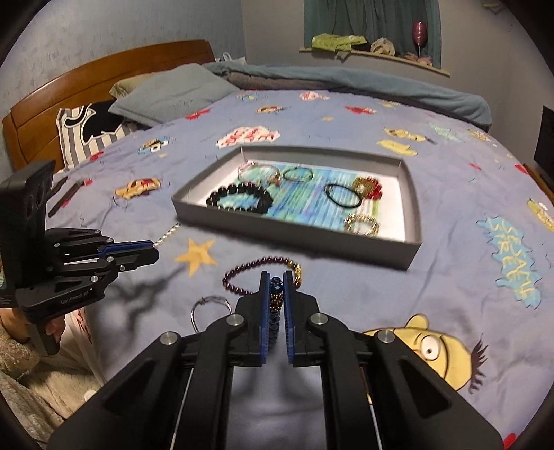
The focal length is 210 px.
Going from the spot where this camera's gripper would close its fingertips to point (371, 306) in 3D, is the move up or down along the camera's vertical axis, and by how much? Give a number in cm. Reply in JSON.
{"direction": "down", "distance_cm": 2.9}

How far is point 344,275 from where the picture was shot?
0.596 feet

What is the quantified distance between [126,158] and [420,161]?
2.603 feet

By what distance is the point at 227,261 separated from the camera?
22.1 cm

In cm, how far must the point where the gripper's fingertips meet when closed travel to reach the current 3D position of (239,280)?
8.4

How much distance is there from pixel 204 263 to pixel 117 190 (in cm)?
31.9

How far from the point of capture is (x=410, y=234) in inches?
7.64

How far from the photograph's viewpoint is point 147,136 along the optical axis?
637 mm

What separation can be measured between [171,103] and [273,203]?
85.6 cm

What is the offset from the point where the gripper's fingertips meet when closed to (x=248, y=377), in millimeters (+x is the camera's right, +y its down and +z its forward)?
(-21, 81, 7)

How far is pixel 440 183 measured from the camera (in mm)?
284

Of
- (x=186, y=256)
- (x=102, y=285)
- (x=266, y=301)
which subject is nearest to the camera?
(x=266, y=301)

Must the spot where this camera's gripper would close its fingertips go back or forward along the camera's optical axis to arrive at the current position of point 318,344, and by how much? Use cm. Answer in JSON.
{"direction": "back", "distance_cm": 6.6}

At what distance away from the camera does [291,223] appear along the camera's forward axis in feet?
0.647

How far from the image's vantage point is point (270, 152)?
370mm

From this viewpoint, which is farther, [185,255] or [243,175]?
[243,175]

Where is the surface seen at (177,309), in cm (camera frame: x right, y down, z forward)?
(-10.0, 8.5, 19.2)

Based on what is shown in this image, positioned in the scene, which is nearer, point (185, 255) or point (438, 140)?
point (185, 255)

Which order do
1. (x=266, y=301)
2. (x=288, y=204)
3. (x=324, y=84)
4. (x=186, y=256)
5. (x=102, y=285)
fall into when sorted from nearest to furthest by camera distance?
(x=266, y=301), (x=102, y=285), (x=186, y=256), (x=288, y=204), (x=324, y=84)

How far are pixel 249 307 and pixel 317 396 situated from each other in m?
0.106

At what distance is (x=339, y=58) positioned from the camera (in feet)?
5.318

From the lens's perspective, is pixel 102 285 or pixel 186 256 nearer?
pixel 102 285

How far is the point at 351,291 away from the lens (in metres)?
0.169

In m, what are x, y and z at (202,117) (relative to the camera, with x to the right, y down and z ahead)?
(-0.274, -0.422, 0.711)

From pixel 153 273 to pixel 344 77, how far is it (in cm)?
125.6

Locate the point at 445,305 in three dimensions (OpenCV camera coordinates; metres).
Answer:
(0.151, 0.069, 0.133)

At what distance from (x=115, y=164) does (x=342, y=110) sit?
80.5cm
